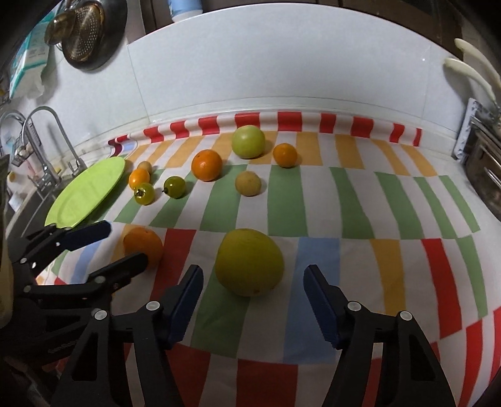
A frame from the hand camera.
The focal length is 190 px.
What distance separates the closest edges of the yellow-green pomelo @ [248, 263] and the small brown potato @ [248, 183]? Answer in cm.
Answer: 7.9 cm.
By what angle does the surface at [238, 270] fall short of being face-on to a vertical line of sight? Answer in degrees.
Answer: 36 deg.
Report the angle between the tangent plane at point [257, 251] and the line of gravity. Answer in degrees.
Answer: 71 deg.
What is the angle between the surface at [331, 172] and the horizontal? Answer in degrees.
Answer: 0 deg.
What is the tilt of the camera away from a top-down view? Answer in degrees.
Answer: 45 deg.
